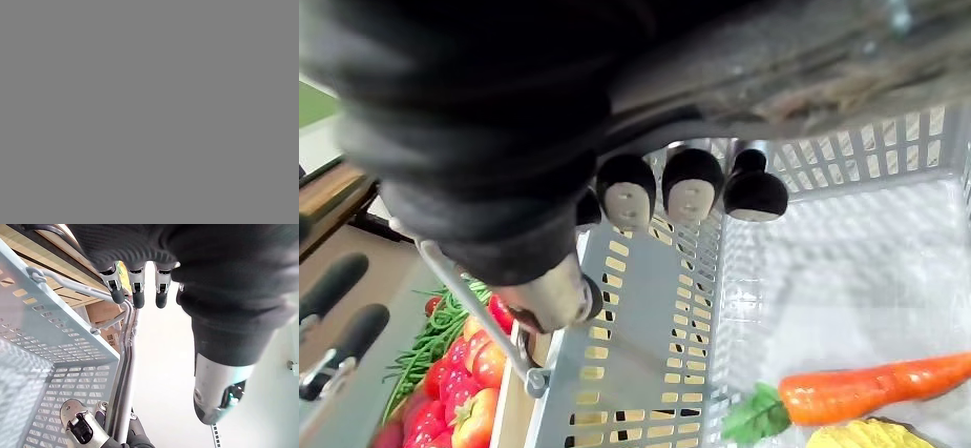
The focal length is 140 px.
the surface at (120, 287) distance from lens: 15.4 centimeters
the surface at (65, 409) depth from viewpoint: 11.3 centimeters
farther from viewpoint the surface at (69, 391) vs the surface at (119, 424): the surface at (69, 391)
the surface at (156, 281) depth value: 15.0 centimeters
